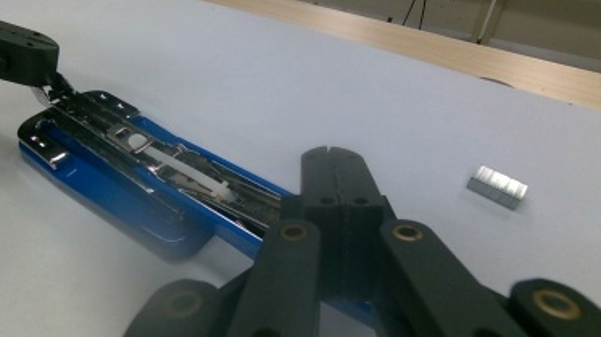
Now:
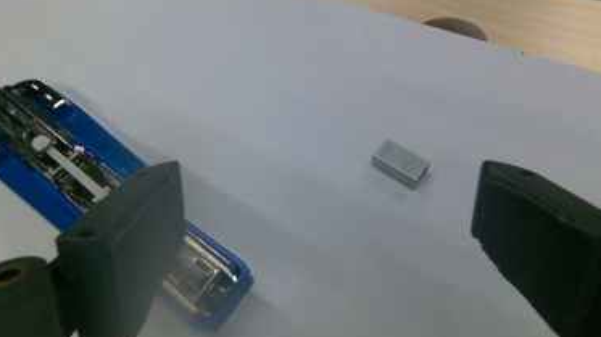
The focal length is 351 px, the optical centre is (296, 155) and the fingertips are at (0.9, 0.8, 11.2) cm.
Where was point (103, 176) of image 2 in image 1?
[218, 172]
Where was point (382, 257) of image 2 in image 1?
[506, 271]
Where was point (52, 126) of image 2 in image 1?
[142, 128]
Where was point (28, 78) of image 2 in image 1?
[95, 89]
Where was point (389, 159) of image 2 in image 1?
[488, 181]
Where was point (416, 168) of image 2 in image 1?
[517, 190]
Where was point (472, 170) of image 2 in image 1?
[564, 195]
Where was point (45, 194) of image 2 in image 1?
[134, 193]
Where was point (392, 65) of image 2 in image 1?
[457, 106]
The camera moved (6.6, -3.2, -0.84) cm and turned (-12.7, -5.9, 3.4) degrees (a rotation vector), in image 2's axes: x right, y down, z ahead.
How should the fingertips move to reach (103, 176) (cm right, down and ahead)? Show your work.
Match in image 1: (218, 172)
Lens distortion: small
Corrected for the turn = (218, 172) rotated by (12.7, 5.9, -3.4) degrees = (253, 97)
Shift in x = 253 - 103 = 150 px
Pixels from centre = 253 - 296 = -43 px
Depth = (focal length * move right - pixels from centre * move ahead) / shift = (351 * 6.6 - (-43) * (-0.84)) / 150 = (2316.6 - 36.12) / 150 = 2280.48 / 150 = 15.2 cm
Right of the camera = (x - centre x) * depth / focal length = (103 - 296) * 15.2 / 351 = -8.4 cm
Down from the camera = (y - centre y) * depth / focal length = (176 - 155) * 15.2 / 351 = 0.9 cm
From the fingertips = (right, down, depth) - fingertips = (-8.4, 0.9, 15.2) - (0.9, 0.8, 11.2) = (-9.3, 0.1, 4.0) cm
Between the fingers? no
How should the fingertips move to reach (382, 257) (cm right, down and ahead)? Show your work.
Match in image 1: (506, 271)
Lens distortion: small
Corrected for the turn = (506, 271) rotated by (12.7, 5.9, -3.4) degrees = (552, 181)
Shift in x = 552 - 382 = 170 px
Pixels from centre = 552 - 296 = 256 px
Depth = (focal length * move right - pixels from centre * move ahead) / shift = (351 * 6.6 - 256 * (-0.84)) / 170 = (2316.6 - (-215.04)) / 170 = 2531.64 / 170 = 14.9 cm
Right of the camera = (x - centre x) * depth / focal length = (382 - 296) * 14.9 / 351 = 3.7 cm
Down from the camera = (y - centre y) * depth / focal length = (257 - 155) * 14.9 / 351 = 4.3 cm
From the fingertips = (right, down, depth) - fingertips = (3.7, 4.3, 14.9) - (0.9, 0.8, 11.2) = (2.8, 3.5, 3.7) cm
Between the fingers? no
